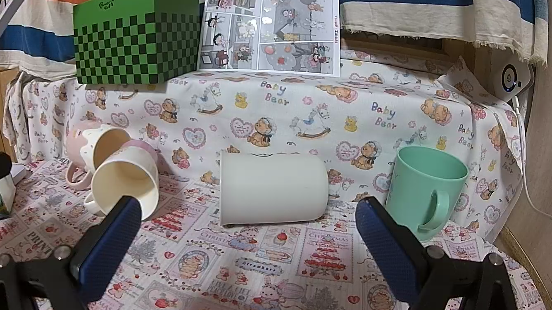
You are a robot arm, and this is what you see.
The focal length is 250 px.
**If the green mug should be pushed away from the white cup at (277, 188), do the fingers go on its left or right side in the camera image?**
left

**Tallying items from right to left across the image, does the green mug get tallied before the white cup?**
yes

